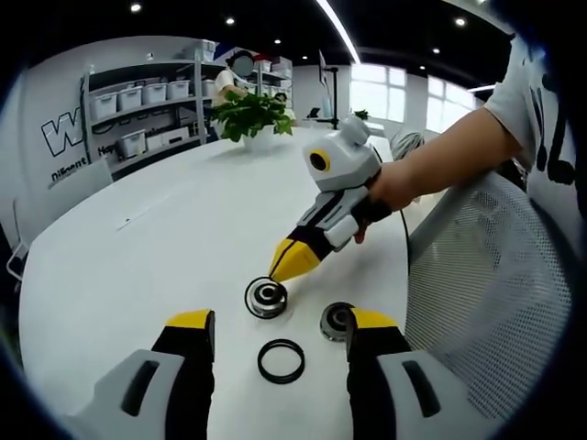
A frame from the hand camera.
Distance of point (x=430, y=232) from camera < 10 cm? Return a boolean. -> false
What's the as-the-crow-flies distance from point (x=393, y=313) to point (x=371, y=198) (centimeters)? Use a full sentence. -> Point (x=393, y=313) and point (x=371, y=198) sit about 14 cm from each other.
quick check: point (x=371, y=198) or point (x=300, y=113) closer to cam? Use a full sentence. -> Comparing point (x=371, y=198) with point (x=300, y=113), the nearer to the camera is point (x=371, y=198).
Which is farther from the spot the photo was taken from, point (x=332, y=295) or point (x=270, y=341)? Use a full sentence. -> Of point (x=332, y=295) and point (x=270, y=341), the camera is farther from point (x=332, y=295).
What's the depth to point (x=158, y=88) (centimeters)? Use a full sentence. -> Point (x=158, y=88) is at a depth of 137 cm.
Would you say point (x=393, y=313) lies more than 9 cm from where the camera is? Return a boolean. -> true
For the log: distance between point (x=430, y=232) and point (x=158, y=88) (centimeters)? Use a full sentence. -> The actual distance between point (x=430, y=232) and point (x=158, y=88) is close to 252 cm.
